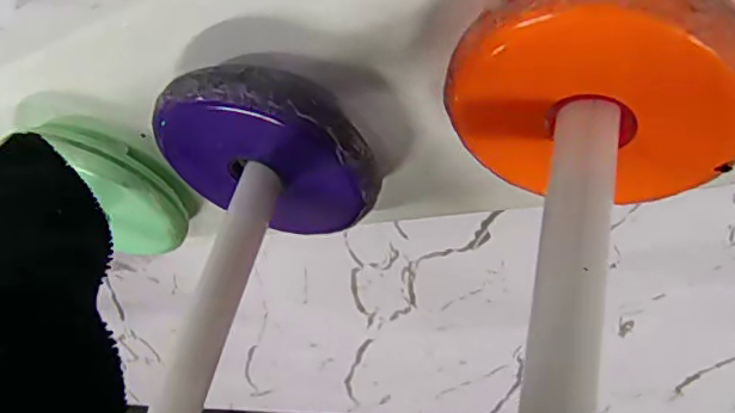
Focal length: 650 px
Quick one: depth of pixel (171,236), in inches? 8
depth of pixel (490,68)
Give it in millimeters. 109
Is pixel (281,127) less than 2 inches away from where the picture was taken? no
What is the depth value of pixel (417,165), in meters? 0.15
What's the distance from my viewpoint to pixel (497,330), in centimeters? 30
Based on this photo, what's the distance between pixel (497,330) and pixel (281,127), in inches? 8
